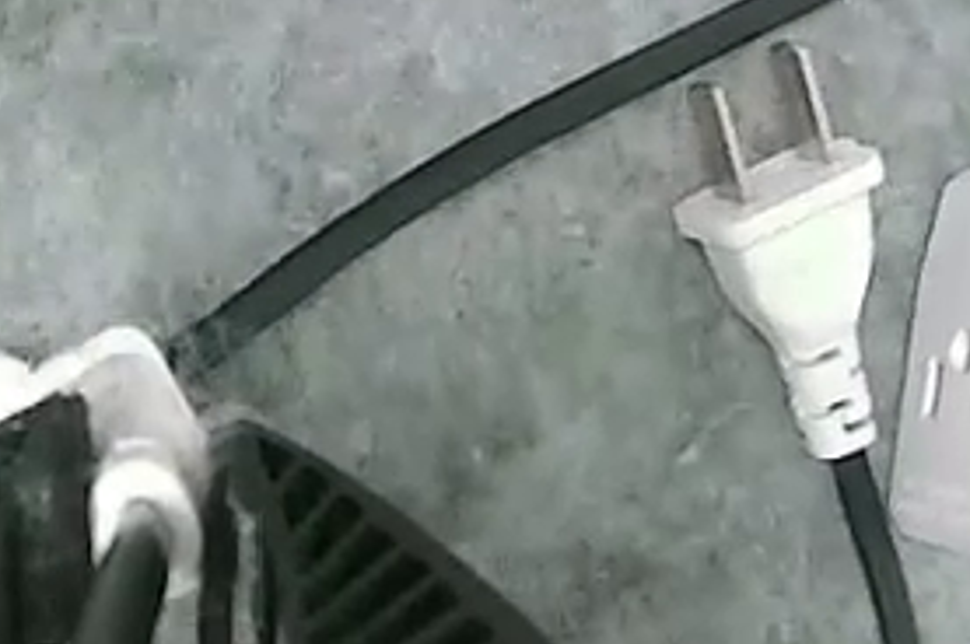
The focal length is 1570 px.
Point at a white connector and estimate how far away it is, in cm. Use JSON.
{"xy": [779, 225], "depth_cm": 19.2}
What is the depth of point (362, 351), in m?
0.186
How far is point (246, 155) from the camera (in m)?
0.181
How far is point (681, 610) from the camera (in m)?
0.200
